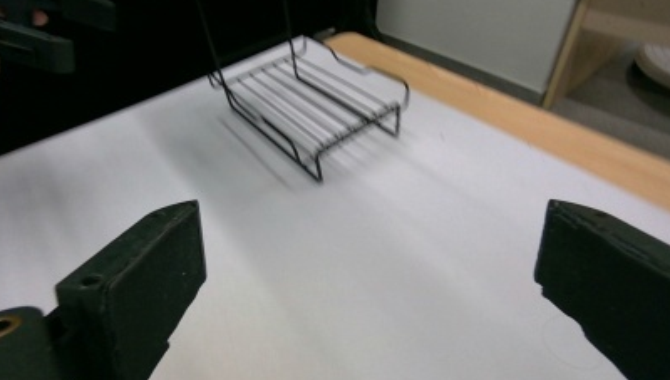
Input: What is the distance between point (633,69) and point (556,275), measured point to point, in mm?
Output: The distance is about 1984 millimetres.
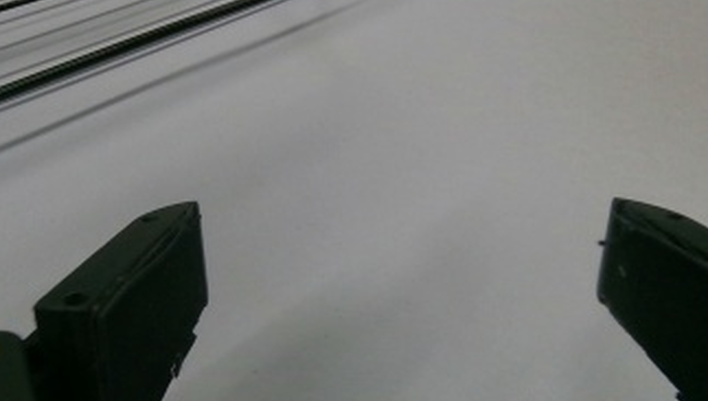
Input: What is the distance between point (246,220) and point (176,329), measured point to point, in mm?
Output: The distance is about 79 millimetres.
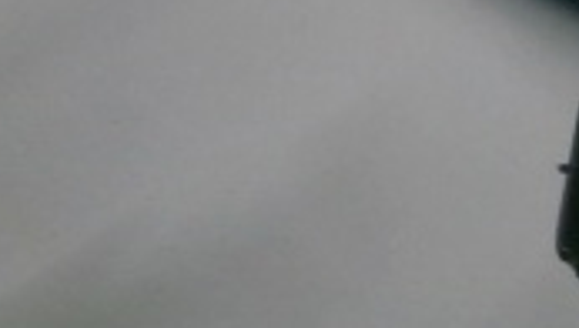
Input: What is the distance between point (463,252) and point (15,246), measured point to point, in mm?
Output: The distance is about 85 millimetres.
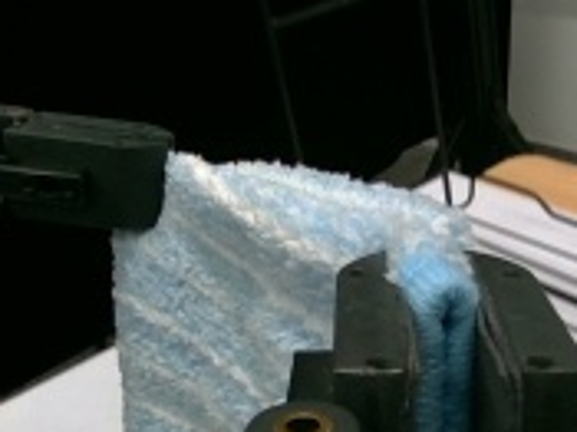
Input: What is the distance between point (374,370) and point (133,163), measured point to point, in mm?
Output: The distance is about 128 millimetres.
